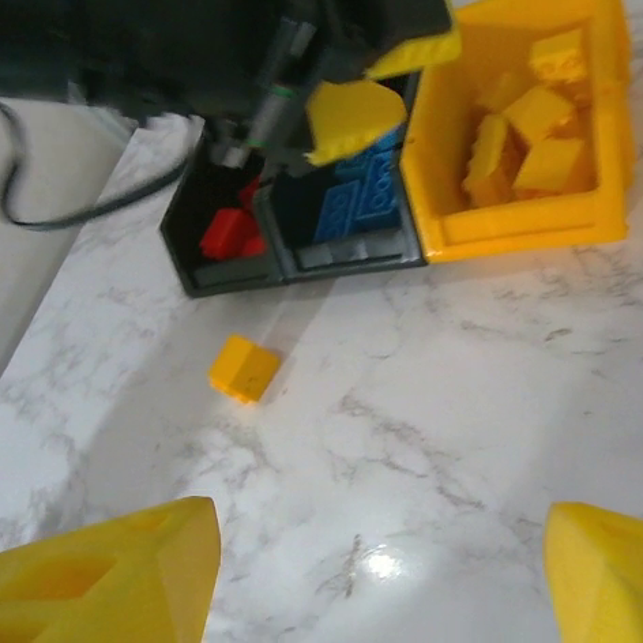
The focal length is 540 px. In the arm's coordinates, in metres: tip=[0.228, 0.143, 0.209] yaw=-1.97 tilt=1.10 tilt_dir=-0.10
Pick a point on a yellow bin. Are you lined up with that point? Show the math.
Yellow bin: pixel (502, 26)
Spot straight below the gripper: (609, 620)
Gap right in the picture ≈ 0.023 m, after correcting for the viewing angle (in raw pixels, the point is left of the landing spot)
Gap up in the picture ≈ 0.353 m
Picture right, in the arm's axes = (cos(yaw), sin(yaw)) = (cos(-1.97), sin(-1.97)) = (-0.389, -0.921)
Picture up, in the arm's axes = (-sin(yaw), cos(yaw)) = (0.921, -0.389)
Move = gap right · picture right + gap up · picture up = 0.023 · (-0.389, -0.921) + 0.353 · (0.921, -0.389) = (0.316, -0.159) m
New position = tip + move = (0.228, 0.143) + (0.316, -0.159) = (0.544, -0.016) m
Length of the move = √(0.316² + (-0.159)²) = 0.354 m
Lined up (within 0.02 m)? 0.354 ≥ 0.02, so no
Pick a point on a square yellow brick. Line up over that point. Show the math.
Square yellow brick: pixel (559, 60)
Spot straight below the gripper: (609, 620)
Gap right in the picture ≈ 0.050 m, after correcting for the viewing angle (in raw pixels, the point is left of the landing spot)
Gap up in the picture ≈ 0.315 m
Picture right, in the arm's axes = (cos(yaw), sin(yaw)) = (cos(-1.97), sin(-1.97)) = (-0.389, -0.921)
Picture up, in the arm's axes = (-sin(yaw), cos(yaw)) = (0.921, -0.389)
Move = gap right · picture right + gap up · picture up = 0.050 · (-0.389, -0.921) + 0.315 · (0.921, -0.389) = (0.271, -0.169) m
New position = tip + move = (0.228, 0.143) + (0.271, -0.169) = (0.499, -0.026) m
Length of the move = √(0.271² + (-0.169)²) = 0.319 m
Lined up already (within 0.02 m)? 0.319 ≥ 0.02, so no
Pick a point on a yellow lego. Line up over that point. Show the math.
Yellow lego: pixel (244, 369)
Spot straight below the gripper: (609, 620)
Gap right in the picture ≈ -0.214 m
Gap up in the picture ≈ 0.167 m
Picture right, in the arm's axes = (cos(yaw), sin(yaw)) = (cos(-1.97), sin(-1.97)) = (-0.389, -0.921)
Picture up, in the arm's axes = (-sin(yaw), cos(yaw)) = (0.921, -0.389)
Move = gap right · picture right + gap up · picture up = -0.214 · (-0.389, -0.921) + 0.167 · (0.921, -0.389) = (0.237, 0.132) m
New position = tip + move = (0.228, 0.143) + (0.237, 0.132) = (0.465, 0.275) m
Length of the move = √(0.237² + 0.132²) = 0.271 m
Lined up already (within 0.02 m)? 0.271 ≥ 0.02, so no
